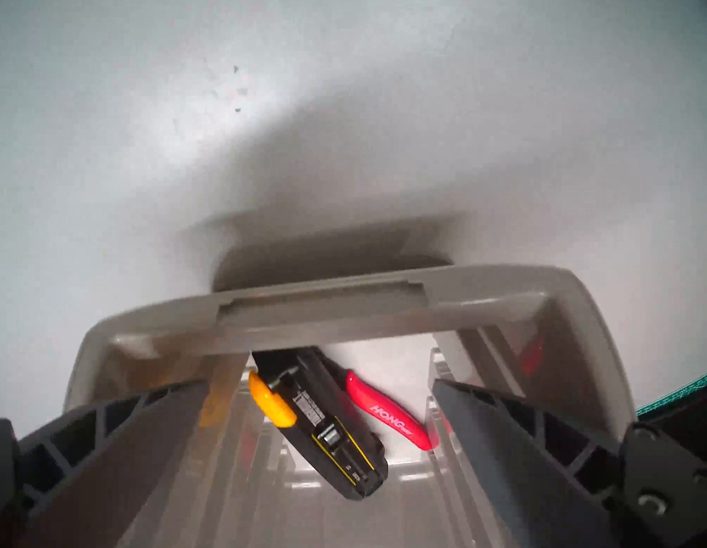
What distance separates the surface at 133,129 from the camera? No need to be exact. Roughly 12 centimeters from the viewpoint.
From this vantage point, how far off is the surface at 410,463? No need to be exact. Roughly 26 centimeters.
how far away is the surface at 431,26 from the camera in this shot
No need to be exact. It's about 11 centimeters away.
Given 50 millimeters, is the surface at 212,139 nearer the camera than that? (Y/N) N
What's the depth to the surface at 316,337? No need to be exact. It's about 9 centimeters away.
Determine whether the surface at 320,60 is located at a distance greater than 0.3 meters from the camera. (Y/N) N
